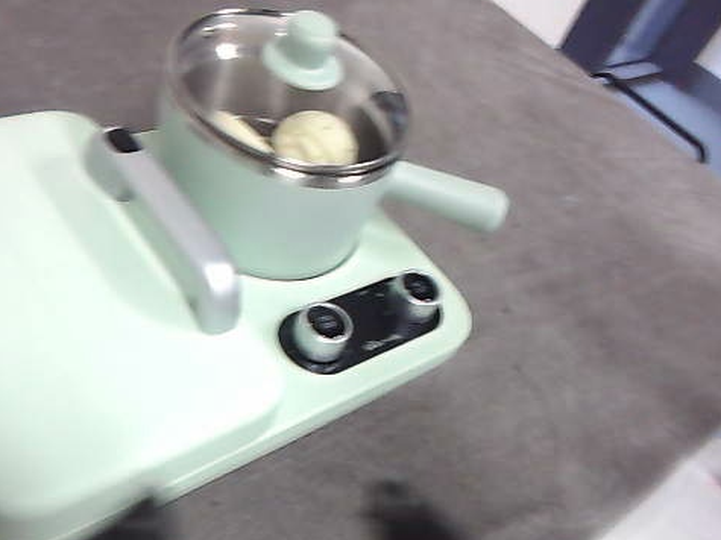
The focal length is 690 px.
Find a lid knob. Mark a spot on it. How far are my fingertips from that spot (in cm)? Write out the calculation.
Where the fingertips would meet: pixel (279, 506), depth: about 12.3 cm
Lid knob: pixel (301, 58), depth: about 39.8 cm
Ahead = object depth - fingertip depth = 39.8 - 12.3 = 27.5 cm
Right of the fingertips: about 1.5 cm
Down from the fingertips: about -19.2 cm
Total distance = sqrt(ahead^2 + right^2 + down^2) = sqrt(27.5^2 + 1.5^2 + (-19.2)^2) = 33.6 cm
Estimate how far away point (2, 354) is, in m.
0.33
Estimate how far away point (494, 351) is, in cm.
55.1
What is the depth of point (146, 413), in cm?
32.6
